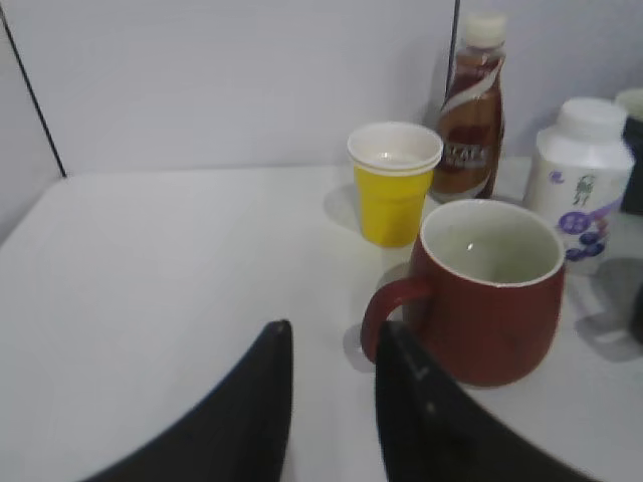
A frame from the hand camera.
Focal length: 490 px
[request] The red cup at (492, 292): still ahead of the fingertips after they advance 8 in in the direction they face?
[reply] No.
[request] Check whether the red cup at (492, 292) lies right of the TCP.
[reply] Yes.
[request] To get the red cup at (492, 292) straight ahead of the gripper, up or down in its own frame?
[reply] Down.
